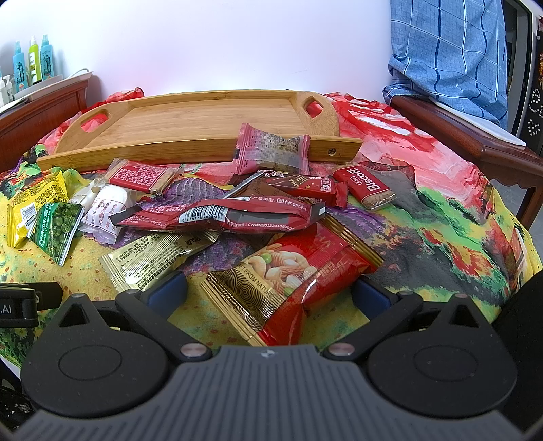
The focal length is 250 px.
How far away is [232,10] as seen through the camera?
52.5cm

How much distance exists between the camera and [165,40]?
56.6cm

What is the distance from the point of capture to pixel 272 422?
1.36 inches

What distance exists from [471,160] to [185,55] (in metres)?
0.754

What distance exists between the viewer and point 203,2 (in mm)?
503

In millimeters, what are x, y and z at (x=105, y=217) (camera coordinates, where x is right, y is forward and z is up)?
(-125, 165, -1)

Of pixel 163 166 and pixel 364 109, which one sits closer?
pixel 163 166

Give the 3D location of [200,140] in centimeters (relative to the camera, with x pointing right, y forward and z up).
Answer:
(-6.2, 21.9, 6.9)

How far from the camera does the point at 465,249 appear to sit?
0.547 feet

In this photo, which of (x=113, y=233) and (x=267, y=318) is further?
(x=113, y=233)

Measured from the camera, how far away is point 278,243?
0.130 m

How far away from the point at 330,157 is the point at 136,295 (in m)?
0.209

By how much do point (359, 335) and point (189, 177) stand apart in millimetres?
183

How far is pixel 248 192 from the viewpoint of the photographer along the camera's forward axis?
0.590 feet

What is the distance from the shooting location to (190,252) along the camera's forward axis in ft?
0.510

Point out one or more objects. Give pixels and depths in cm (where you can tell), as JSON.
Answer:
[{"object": "bottles", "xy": [31, 59]}, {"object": "tray", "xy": [204, 119], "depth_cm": 31.9}, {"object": "red-and-gold nut packet", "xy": [288, 275], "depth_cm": 11.6}, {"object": "checked shirt", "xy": [451, 54], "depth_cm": 49.0}]

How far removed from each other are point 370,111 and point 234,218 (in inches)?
19.19

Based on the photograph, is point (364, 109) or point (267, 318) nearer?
point (267, 318)
